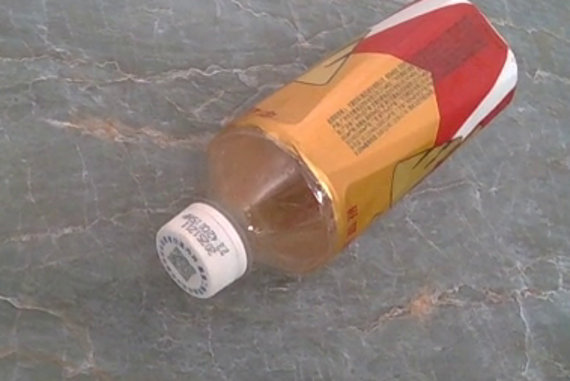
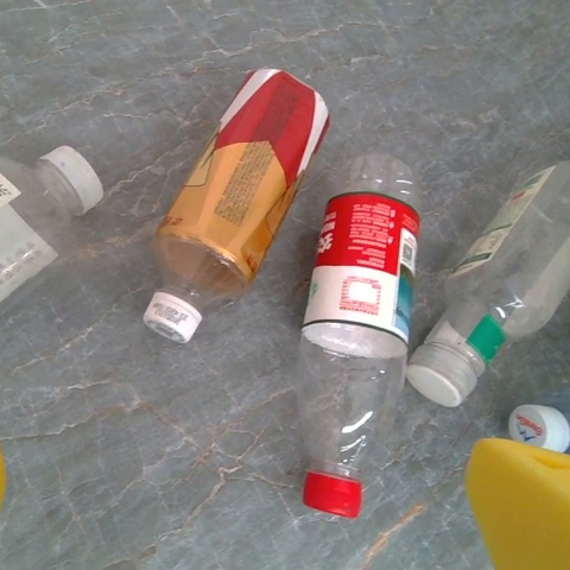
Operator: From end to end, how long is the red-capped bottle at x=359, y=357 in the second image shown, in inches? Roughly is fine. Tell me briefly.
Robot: 9 inches end to end.
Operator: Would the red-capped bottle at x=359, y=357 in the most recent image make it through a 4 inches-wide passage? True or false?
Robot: True
